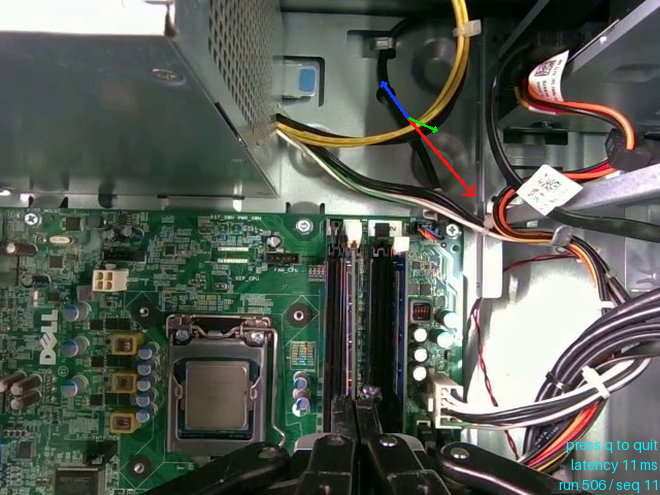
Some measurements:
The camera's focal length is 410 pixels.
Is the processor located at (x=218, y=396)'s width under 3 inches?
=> Yes
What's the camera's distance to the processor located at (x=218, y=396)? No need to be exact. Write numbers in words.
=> Eight inches
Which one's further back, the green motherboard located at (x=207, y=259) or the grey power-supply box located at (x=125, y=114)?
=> The green motherboard
